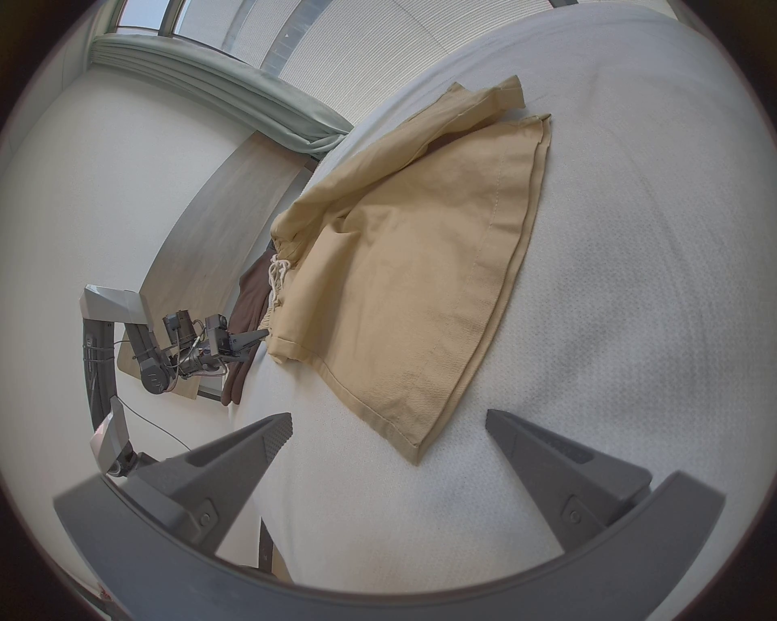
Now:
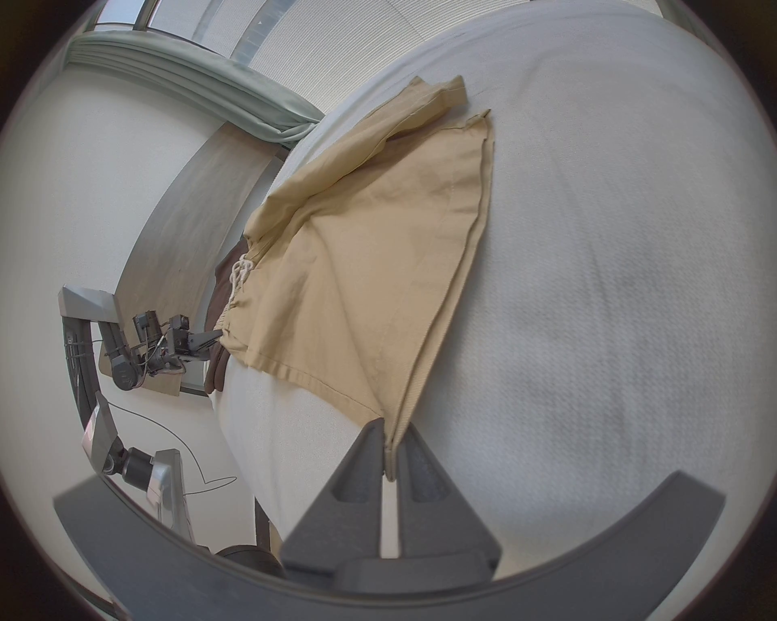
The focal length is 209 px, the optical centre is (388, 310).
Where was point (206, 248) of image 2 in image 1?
[233, 255]
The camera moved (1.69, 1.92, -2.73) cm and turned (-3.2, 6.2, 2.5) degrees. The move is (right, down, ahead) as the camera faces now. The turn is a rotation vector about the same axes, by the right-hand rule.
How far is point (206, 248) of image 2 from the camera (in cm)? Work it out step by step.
In image 1: (233, 255)
Lens distortion: too large to triangulate
Depth ~ 74.6 cm
